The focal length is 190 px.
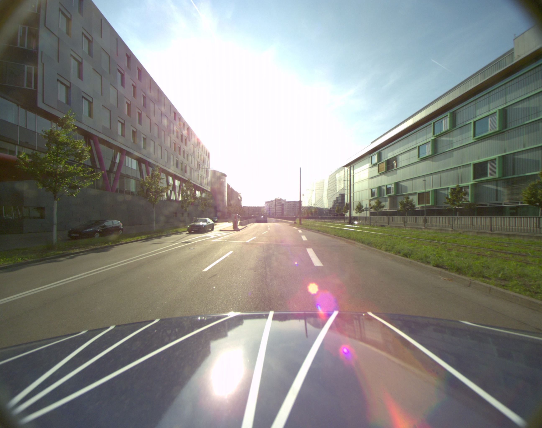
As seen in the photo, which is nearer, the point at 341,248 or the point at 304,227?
the point at 341,248

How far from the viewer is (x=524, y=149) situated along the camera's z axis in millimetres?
26847

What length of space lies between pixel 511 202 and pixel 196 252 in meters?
43.6

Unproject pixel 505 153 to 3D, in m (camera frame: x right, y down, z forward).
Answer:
(35.34, -9.42, 28.78)

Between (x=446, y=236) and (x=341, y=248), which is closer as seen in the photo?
(x=341, y=248)

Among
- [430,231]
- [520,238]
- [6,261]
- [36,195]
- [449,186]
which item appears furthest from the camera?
[449,186]

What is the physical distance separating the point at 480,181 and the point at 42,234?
58.1 meters

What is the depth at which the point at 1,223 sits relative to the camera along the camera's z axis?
15.9m

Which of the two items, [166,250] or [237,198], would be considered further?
[237,198]

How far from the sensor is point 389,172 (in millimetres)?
55033

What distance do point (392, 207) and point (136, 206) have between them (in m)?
60.5

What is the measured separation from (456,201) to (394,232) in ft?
86.4

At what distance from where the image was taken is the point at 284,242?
10137 mm

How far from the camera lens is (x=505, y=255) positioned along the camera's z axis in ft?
22.0

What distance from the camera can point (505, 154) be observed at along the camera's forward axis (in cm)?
2879

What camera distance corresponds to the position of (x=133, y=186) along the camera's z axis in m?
33.0

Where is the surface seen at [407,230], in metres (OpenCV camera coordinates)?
(11.70, 1.22, 16.42)

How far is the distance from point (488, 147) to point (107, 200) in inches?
2296

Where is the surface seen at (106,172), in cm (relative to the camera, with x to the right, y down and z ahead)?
(-2227, -589, 2556)

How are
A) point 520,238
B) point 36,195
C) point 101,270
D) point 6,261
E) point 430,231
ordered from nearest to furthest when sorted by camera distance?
point 101,270, point 6,261, point 520,238, point 430,231, point 36,195

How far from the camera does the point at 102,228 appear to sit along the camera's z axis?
14791 millimetres

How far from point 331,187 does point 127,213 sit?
32.4 metres

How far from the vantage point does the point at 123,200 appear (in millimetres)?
28647
